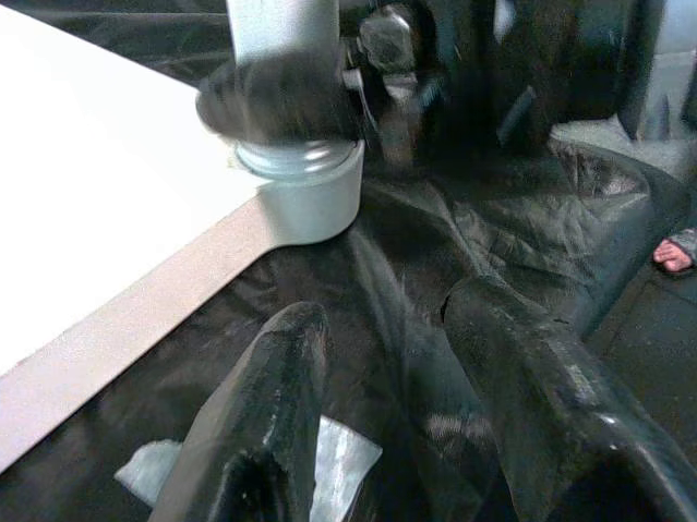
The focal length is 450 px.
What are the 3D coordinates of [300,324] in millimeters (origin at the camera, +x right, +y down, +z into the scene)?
(-9, 12, 83)

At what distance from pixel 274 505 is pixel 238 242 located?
0.101 m

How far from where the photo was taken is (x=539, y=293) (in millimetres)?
151

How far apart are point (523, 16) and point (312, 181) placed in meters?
0.076

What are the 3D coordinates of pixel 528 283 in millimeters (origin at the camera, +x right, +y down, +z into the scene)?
(63, 8, 153)

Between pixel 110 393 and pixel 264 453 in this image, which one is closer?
pixel 264 453

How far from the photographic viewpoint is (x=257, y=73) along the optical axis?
11.6cm

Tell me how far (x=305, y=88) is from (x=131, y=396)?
9.8 cm

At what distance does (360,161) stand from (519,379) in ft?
0.350

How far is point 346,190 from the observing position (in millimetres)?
156

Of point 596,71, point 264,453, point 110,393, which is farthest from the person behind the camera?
point 110,393

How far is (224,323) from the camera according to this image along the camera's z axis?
5.60 inches

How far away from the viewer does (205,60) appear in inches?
9.66

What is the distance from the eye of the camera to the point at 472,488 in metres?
0.105

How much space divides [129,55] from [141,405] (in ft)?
0.692

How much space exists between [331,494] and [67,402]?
7.6cm

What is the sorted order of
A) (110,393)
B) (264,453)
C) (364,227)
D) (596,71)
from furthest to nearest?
(364,227) → (110,393) → (596,71) → (264,453)

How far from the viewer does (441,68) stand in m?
0.107

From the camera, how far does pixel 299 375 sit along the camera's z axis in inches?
2.67

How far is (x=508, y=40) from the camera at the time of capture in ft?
0.315

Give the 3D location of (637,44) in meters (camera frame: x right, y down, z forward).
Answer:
(0.060, -0.045, 0.090)

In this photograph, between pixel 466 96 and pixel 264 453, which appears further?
pixel 466 96
